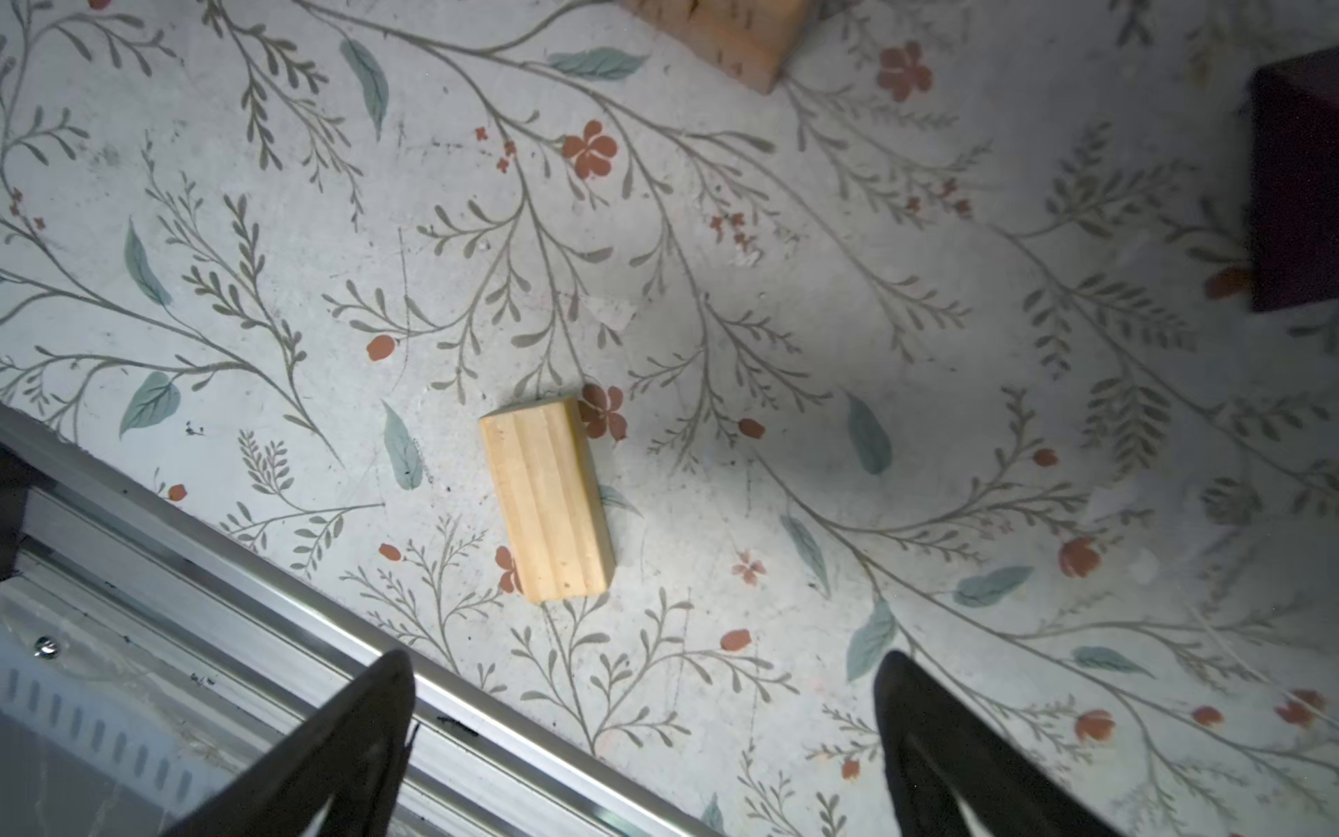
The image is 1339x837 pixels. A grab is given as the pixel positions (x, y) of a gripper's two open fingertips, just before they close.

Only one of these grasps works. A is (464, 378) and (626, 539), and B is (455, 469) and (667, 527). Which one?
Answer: B

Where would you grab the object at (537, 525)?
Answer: [[484, 506], [630, 479]]

